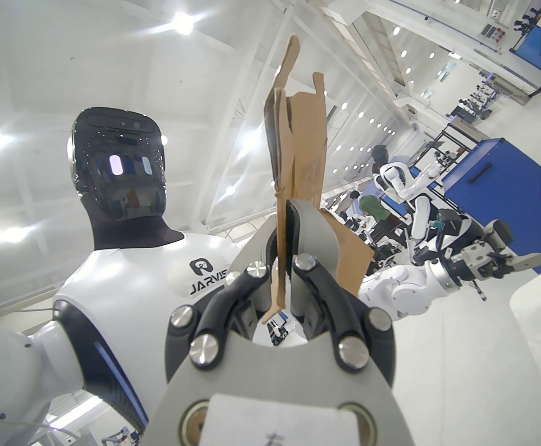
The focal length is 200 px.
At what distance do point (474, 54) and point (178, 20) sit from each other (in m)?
5.420

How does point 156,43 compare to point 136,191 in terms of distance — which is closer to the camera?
point 136,191

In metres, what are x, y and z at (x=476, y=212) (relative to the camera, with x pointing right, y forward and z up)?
(1.133, 1.102, -0.009)

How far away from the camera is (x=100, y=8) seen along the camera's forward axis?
7.397 ft

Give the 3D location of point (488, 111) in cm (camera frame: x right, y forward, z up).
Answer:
(523.0, 466.8, 244.2)

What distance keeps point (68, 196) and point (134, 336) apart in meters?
4.455

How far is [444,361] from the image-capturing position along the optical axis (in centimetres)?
109.9

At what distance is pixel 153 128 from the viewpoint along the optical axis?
0.397 metres

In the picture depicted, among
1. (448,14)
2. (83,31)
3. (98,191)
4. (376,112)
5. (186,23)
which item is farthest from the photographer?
(376,112)

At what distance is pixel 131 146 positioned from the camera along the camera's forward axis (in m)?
0.362

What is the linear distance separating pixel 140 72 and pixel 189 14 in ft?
3.609

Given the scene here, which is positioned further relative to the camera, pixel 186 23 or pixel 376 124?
pixel 376 124

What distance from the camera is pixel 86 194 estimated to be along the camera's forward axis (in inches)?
13.15

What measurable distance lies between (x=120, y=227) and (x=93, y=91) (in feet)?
12.379

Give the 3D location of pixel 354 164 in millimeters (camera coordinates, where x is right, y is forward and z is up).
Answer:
(2993, 7677, 1765)

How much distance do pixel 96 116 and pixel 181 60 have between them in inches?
147.46

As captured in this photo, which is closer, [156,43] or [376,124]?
[156,43]

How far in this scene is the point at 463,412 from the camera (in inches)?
31.08

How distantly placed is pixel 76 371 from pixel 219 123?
4.486 meters

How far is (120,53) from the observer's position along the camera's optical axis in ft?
8.537

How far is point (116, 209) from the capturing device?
1.135ft

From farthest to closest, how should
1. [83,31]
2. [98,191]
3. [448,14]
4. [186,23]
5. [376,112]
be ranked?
[376,112] → [448,14] → [186,23] → [83,31] → [98,191]

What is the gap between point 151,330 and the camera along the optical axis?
0.230 meters
